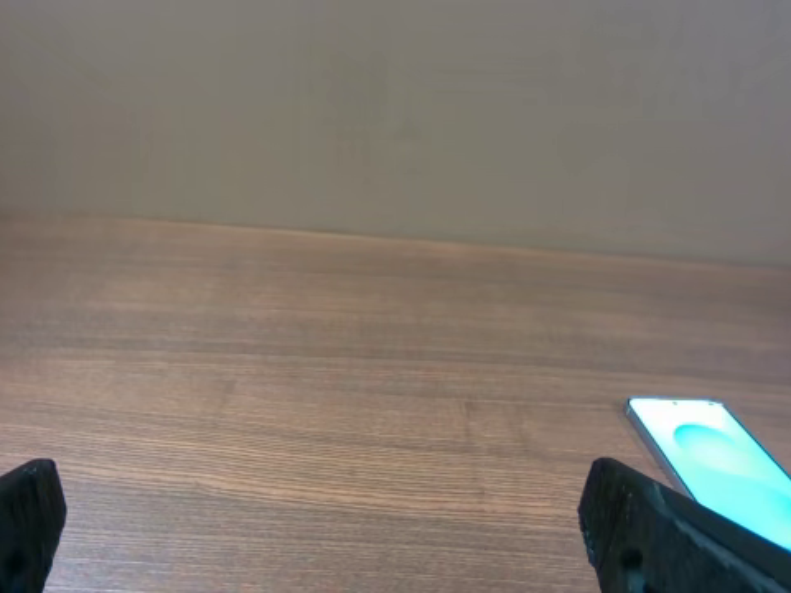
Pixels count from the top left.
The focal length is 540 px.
Does the end effector need a leftward or rightward shift to align with the phone near column 716, row 462? Right.
Find the depth of the phone near column 716, row 462. In millimeters, please. A rough figure will do. Don't use digits. Three hundred twenty-nine millimetres.
